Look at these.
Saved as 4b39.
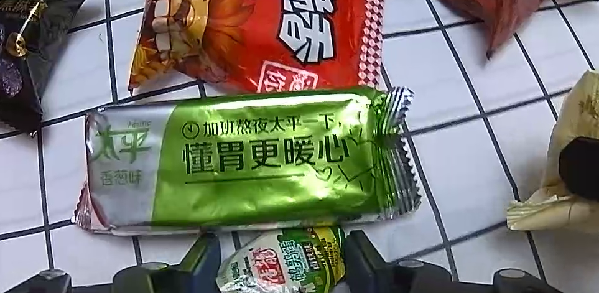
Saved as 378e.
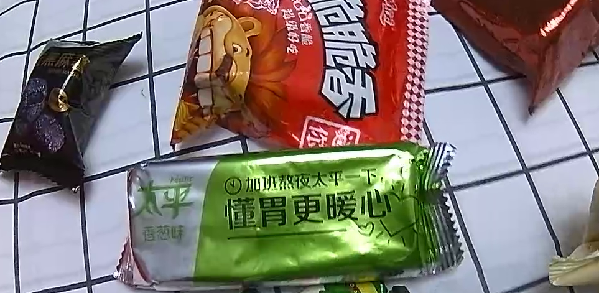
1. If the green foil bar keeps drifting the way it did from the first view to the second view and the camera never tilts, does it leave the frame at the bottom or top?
bottom
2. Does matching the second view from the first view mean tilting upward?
yes
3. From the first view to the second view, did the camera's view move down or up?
up
